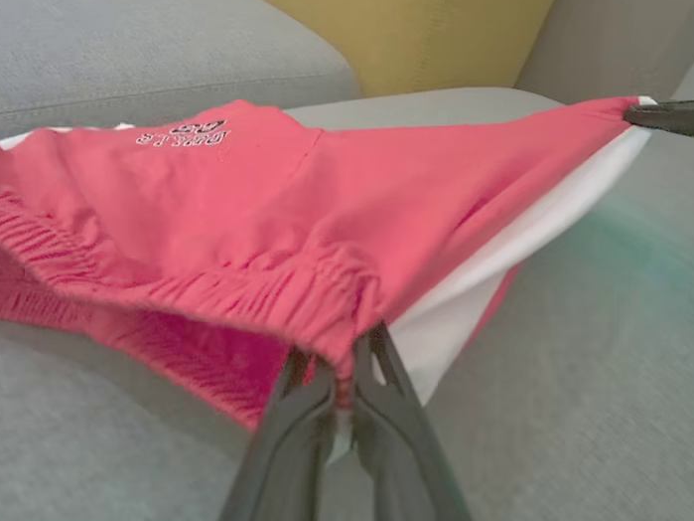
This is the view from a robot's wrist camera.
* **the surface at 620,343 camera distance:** 10.0 inches
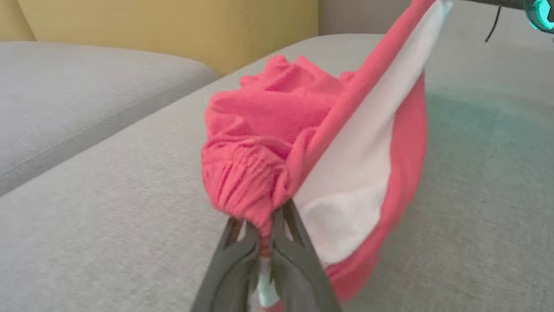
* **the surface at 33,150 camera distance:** 17.0 inches
